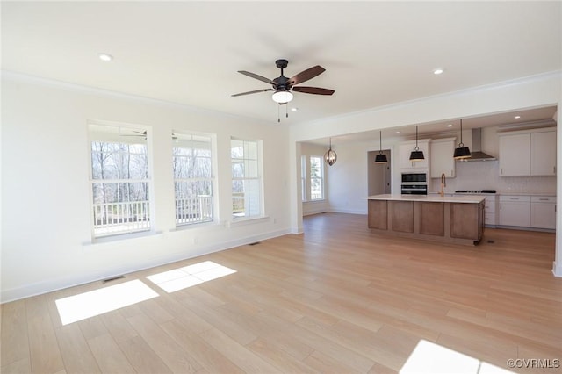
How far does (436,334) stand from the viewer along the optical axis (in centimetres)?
231

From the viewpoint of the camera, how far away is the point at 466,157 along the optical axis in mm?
5867

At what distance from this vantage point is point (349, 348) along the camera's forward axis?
2.17m

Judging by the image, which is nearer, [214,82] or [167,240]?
[214,82]

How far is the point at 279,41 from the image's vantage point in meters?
2.58

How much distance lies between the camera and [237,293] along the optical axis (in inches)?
128

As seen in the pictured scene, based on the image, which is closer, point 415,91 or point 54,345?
point 54,345

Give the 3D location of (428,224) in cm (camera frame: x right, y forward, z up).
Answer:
(311, 563, -78)

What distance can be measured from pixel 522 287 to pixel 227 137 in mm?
5025

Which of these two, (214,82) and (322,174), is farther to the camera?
(322,174)

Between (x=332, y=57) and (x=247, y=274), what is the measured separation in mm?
3059

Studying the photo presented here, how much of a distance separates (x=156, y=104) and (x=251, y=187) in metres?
2.62

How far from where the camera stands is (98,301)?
10.2 ft

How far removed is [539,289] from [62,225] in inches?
235

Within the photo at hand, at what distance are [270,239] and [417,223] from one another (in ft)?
10.6

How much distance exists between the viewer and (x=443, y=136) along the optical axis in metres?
7.74

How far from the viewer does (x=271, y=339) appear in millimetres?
2318

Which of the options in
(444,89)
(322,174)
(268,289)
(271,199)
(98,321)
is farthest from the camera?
(322,174)

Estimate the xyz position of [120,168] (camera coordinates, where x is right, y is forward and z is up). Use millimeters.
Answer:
(-2524, 4223, 297)

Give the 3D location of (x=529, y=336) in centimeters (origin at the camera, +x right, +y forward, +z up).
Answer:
(208, 225, -126)

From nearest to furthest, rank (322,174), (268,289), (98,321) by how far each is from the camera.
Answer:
(98,321)
(268,289)
(322,174)

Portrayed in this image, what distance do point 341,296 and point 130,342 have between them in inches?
84.7

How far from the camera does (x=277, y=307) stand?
2.88m
